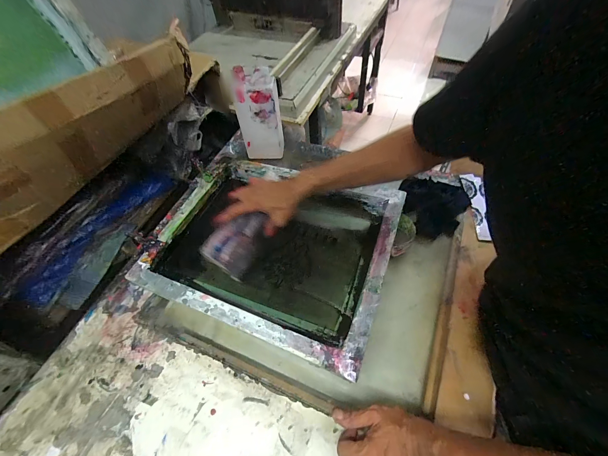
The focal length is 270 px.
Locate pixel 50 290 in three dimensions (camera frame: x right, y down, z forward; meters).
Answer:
(-0.626, 0.153, 0.673)

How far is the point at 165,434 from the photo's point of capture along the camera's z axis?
0.411m

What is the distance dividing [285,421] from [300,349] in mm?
119

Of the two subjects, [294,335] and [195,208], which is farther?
[195,208]

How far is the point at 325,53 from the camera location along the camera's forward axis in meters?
1.033

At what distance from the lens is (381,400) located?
17.67 inches

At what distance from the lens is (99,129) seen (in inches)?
19.75

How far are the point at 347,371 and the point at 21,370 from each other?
0.536 metres

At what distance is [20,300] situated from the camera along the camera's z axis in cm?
63.2

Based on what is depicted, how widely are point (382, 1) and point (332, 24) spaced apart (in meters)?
0.448

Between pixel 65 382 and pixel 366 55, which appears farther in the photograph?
pixel 366 55

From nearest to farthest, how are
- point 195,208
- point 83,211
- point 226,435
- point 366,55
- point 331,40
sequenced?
point 226,435, point 195,208, point 83,211, point 331,40, point 366,55

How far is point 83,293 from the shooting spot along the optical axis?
2.360 feet

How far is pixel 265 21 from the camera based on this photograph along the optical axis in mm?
1105

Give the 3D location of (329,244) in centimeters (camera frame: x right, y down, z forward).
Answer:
(5.0, 3.3, 53.8)

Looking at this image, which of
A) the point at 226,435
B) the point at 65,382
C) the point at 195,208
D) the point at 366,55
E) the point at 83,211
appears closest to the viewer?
the point at 226,435

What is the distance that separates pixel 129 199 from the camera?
2.640ft

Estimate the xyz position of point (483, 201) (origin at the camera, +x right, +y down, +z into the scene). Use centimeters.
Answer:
(39.7, -5.9, 60.3)

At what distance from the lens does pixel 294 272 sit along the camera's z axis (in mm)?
516

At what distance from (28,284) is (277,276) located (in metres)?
0.617

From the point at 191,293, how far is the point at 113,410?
20.8cm

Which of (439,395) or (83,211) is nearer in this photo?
(439,395)

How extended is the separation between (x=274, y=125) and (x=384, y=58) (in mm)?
2232
